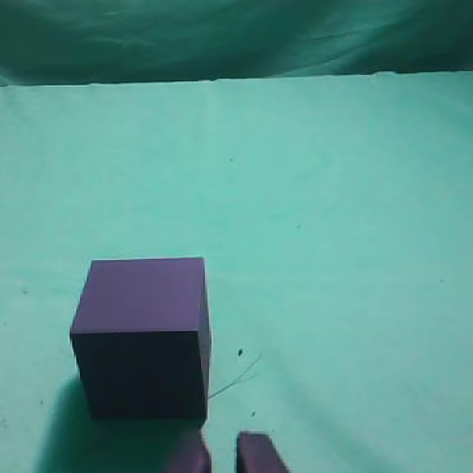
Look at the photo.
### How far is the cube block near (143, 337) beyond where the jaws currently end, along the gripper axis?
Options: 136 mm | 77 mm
136 mm

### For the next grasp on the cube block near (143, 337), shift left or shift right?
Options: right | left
left

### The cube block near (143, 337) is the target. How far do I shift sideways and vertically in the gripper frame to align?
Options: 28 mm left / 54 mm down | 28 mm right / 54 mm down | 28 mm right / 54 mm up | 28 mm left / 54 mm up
28 mm left / 54 mm down

